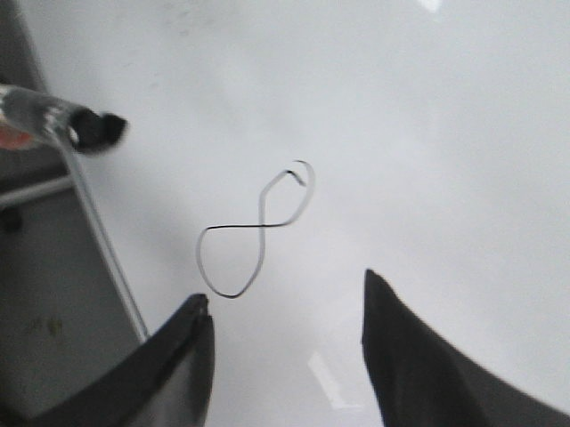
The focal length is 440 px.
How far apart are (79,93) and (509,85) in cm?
47.0

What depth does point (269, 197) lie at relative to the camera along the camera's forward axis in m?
0.38

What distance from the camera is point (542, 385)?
26.5cm

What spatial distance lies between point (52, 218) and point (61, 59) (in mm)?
781

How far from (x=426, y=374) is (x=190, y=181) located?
14.88 inches

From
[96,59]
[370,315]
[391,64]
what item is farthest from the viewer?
[96,59]

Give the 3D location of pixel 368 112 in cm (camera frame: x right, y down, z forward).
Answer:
(6.4, -6.8, 32.7)

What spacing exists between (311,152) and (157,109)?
7.48 inches

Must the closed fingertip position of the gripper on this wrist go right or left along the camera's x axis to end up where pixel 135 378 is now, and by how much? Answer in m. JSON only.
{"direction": "left", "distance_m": 0.028}

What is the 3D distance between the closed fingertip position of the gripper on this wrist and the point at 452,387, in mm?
53

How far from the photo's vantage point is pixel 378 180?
12.75 inches

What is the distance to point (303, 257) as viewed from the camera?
36.1 cm

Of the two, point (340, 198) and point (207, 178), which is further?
point (207, 178)

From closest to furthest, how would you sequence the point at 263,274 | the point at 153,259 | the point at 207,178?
the point at 263,274 → the point at 207,178 → the point at 153,259

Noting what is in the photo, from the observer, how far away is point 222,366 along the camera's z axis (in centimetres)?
41.3

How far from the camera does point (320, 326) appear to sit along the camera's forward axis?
0.35m

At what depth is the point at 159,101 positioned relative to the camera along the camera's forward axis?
1.481 feet

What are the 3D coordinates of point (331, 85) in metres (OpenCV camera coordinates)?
(0.039, -0.092, 0.344)

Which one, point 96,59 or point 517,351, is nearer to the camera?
point 517,351

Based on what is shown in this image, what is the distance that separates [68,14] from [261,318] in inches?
17.19

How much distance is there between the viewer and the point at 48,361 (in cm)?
105.4

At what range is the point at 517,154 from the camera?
0.893ft

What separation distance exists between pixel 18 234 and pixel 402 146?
116.5 centimetres

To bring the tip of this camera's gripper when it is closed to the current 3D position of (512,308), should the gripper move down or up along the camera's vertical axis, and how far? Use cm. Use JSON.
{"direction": "down", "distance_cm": 3.3}

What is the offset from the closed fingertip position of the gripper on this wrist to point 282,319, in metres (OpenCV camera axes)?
(-0.003, 0.067, 0.255)

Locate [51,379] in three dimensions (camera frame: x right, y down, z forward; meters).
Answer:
(-0.542, 0.414, 1.039)
